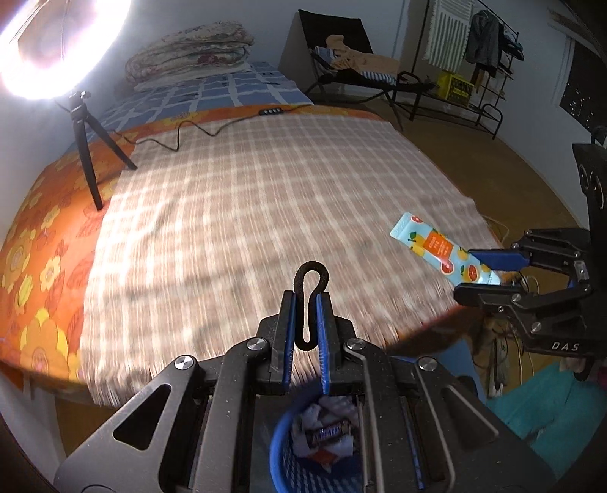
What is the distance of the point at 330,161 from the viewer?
39.8cm

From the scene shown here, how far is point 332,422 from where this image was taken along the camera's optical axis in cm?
31.6

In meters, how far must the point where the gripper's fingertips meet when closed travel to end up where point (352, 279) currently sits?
0.134

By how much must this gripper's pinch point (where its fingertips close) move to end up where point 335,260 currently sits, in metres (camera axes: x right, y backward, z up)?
(0.035, -0.134, 0.012)

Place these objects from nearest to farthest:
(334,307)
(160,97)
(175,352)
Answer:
(175,352) < (334,307) < (160,97)

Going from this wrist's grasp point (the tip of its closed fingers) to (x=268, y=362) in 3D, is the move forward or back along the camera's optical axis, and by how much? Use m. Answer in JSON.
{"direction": "back", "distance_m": 0.057}

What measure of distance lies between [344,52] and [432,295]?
157.4 cm

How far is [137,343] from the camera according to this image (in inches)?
6.84

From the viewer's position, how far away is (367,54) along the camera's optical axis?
117.0 cm

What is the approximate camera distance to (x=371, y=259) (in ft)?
0.892

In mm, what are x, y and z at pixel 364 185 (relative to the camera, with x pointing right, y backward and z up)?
(97, -364, 89)

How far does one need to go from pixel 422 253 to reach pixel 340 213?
6.83 inches

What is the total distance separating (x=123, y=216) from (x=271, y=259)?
23.9 cm

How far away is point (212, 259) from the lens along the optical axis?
246 mm

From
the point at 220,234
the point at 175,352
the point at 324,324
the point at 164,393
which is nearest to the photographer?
the point at 164,393

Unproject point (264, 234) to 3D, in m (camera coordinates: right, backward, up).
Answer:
(-0.048, -0.276, 0.007)

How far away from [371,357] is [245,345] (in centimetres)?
4.5

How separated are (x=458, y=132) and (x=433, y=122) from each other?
28.8cm

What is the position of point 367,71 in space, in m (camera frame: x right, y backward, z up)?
(0.381, -1.103, 1.019)

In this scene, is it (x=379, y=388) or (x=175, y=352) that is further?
(x=175, y=352)

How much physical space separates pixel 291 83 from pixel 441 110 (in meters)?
2.156

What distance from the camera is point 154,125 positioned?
48.4 cm

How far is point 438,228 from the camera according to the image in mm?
324

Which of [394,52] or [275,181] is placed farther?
[394,52]

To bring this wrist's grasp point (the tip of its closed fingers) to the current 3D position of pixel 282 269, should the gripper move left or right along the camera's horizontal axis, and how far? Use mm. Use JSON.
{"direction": "left", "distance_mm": 24}

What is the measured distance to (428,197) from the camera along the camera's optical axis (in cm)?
37.2

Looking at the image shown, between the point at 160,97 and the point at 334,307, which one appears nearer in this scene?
the point at 334,307
